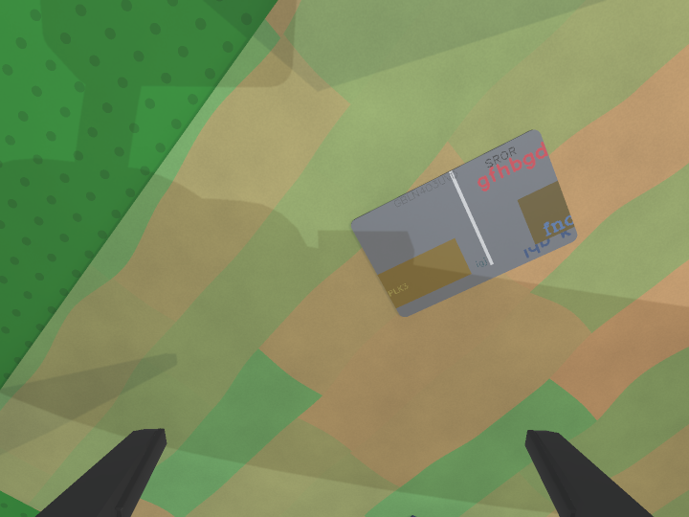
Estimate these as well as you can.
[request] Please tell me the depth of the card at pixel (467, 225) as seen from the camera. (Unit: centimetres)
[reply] 20.4 centimetres.
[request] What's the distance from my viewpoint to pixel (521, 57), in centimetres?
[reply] 18.0 centimetres.
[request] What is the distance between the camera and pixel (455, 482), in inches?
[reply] 10.3 inches.
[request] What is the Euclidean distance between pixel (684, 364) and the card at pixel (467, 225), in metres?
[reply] 0.135 metres.
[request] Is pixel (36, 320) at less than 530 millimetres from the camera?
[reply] Yes.
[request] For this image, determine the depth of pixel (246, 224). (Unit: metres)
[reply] 0.206 metres.
